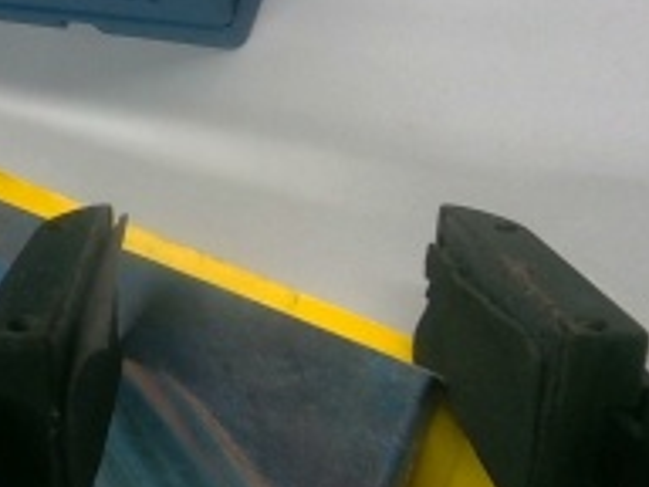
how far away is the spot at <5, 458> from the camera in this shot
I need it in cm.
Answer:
6.5
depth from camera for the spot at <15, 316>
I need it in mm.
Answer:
66
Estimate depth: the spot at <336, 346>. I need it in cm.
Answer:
9.8
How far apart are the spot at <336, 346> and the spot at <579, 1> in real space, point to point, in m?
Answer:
0.082
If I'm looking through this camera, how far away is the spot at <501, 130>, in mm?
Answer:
136
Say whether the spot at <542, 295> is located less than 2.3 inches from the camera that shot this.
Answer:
Nope.
